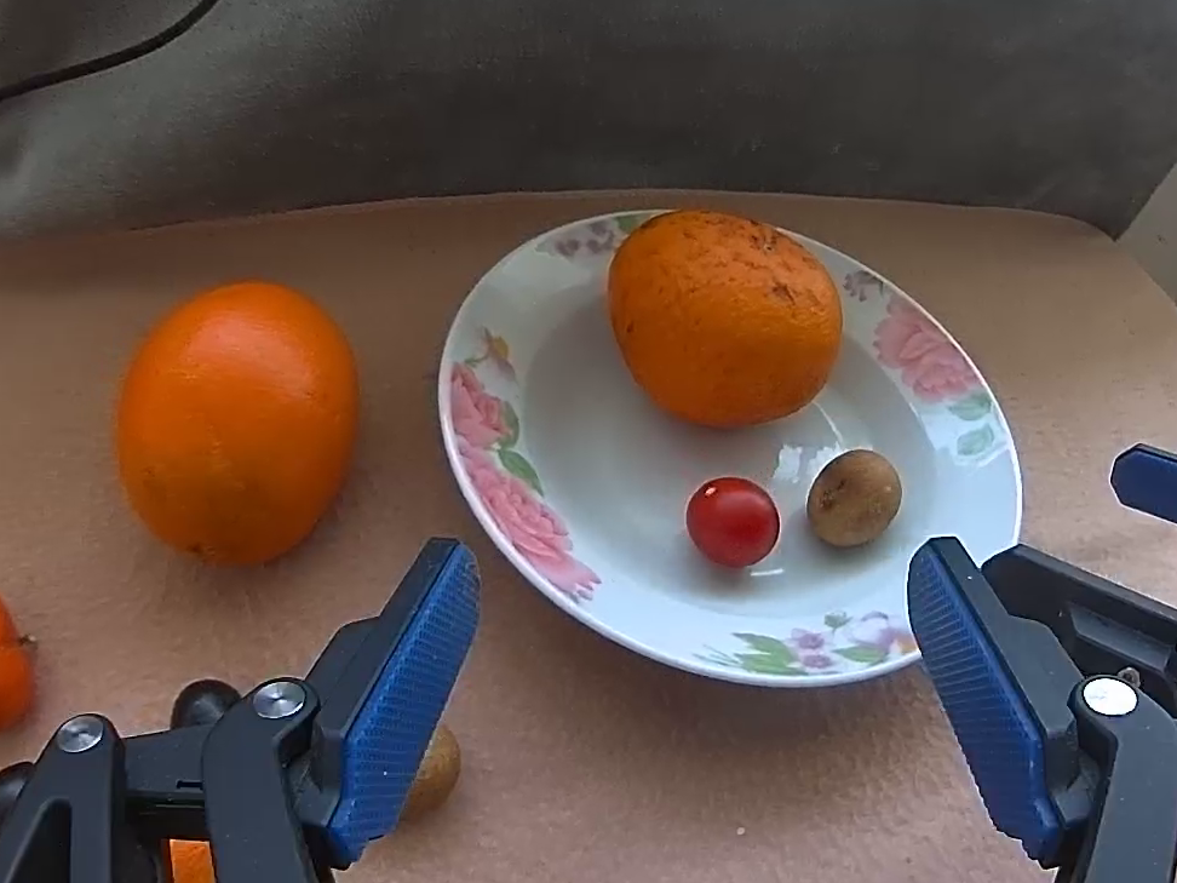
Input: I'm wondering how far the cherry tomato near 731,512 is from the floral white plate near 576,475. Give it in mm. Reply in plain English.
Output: My estimate is 46 mm.
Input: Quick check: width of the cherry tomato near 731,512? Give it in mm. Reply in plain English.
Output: About 25 mm, judging by the image.
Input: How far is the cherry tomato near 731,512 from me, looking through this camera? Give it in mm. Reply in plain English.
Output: Roughly 192 mm from the viewpoint.
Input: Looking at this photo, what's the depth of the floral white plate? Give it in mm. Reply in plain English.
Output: The camera is 206 mm from the floral white plate.
